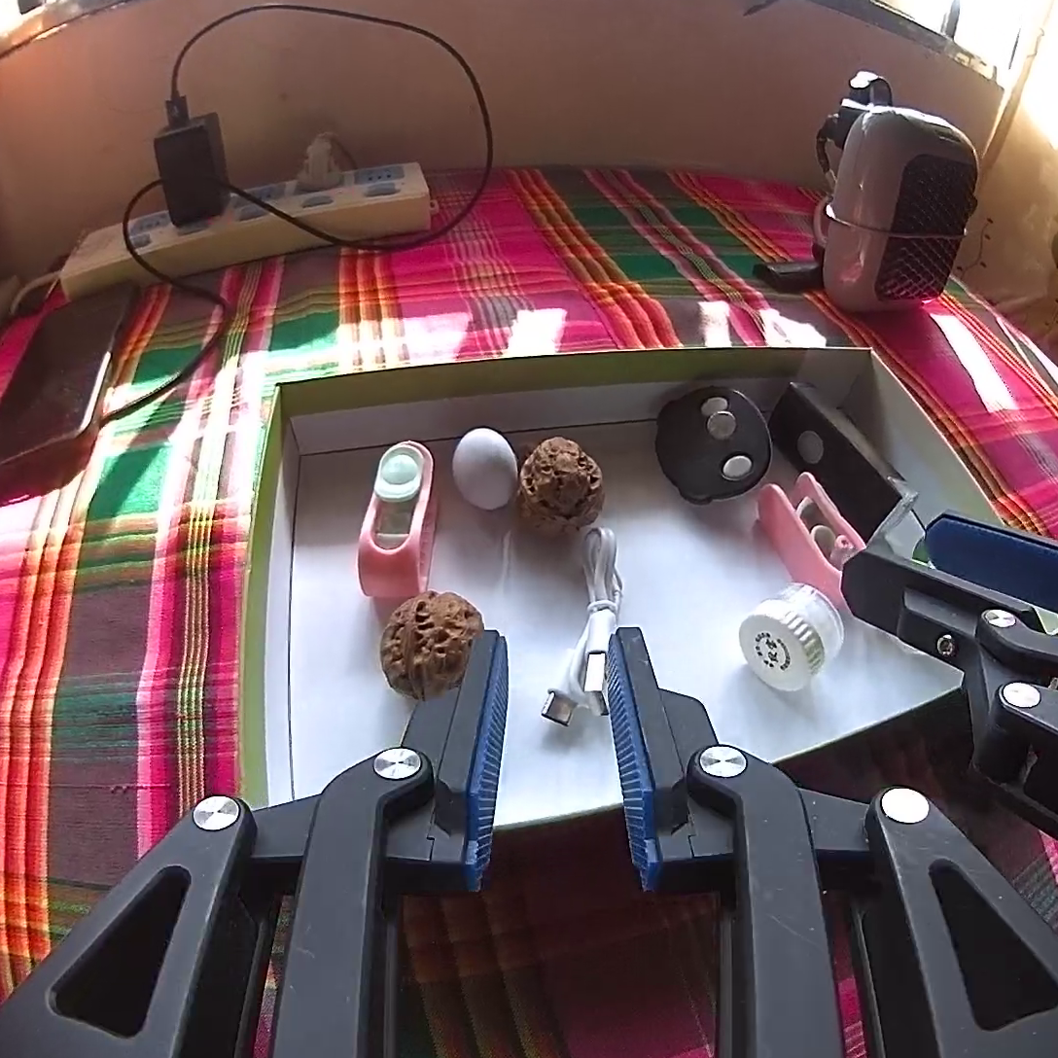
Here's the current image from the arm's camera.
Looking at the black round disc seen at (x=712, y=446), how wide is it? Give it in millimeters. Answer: about 42 mm
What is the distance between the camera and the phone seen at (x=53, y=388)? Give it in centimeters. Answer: about 21.3 cm
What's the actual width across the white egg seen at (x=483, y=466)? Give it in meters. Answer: about 0.022 m
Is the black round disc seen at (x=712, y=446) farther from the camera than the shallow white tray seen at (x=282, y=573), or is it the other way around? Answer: the black round disc
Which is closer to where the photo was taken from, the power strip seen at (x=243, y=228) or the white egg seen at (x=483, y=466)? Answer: the white egg
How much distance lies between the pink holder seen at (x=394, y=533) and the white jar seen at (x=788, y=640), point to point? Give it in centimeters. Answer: about 11.5 cm
